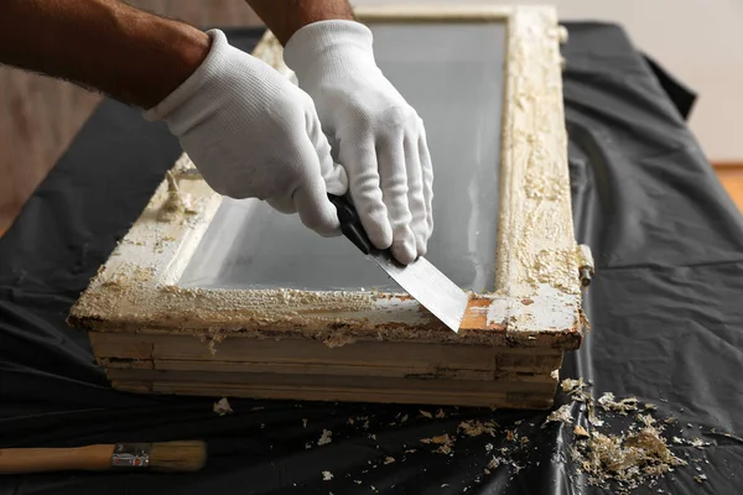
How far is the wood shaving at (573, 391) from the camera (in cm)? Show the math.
Endpoints: (559, 387), (590, 387)
Physical span ≈ 3.8 cm
Span in the image = 590 - 559 = 31 px
Focal length ≈ 790 px
Distance = focal length * physical span / span in the image = 790 * 3.8 / 31 = 96.8 cm
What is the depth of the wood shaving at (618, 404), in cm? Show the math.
Endpoints: (597, 401), (638, 408)
Physical span ≈ 5.1 cm
Span in the image = sqrt((638 - 597)^2 + (408 - 401)^2) = 42 px
Distance = focal length * physical span / span in the image = 790 * 5.1 / 42 = 95.9 cm
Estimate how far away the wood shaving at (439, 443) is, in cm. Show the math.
Endpoints: (420, 439), (453, 446)
Physical span ≈ 4.0 cm
Span in the image = sqrt((453 - 420)^2 + (446 - 439)^2) = 34 px
Distance = focal length * physical span / span in the image = 790 * 4.0 / 34 = 92.9 cm
